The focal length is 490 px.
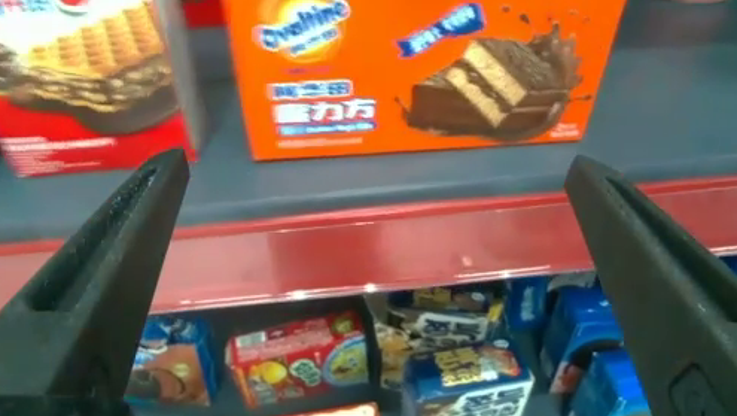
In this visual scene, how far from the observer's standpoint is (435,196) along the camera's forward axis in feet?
0.790

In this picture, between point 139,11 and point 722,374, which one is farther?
point 139,11

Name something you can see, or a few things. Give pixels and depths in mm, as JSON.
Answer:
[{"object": "Tango box", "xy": [49, 33], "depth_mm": 204}, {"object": "orange box", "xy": [420, 33], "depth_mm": 217}]

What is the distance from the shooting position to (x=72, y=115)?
0.756 ft

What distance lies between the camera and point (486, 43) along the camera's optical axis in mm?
224

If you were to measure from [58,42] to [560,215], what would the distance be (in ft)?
0.791

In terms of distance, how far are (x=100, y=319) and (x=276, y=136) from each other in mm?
174

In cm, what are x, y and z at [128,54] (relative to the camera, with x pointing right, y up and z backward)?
(-10.8, 6.9, -21.4)

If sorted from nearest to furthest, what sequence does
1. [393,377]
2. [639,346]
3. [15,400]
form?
[15,400]
[639,346]
[393,377]

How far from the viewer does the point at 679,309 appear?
0.281 feet

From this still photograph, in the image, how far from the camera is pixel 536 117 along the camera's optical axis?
252 mm

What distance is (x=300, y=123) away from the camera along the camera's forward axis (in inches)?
9.42

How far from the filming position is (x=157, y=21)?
20.6cm

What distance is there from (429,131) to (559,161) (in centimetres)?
6.7

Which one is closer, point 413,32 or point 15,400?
point 15,400

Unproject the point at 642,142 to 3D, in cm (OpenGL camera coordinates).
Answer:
(14.5, 3.5, -26.8)

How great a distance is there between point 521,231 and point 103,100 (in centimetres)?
20.9

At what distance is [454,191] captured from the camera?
241 mm
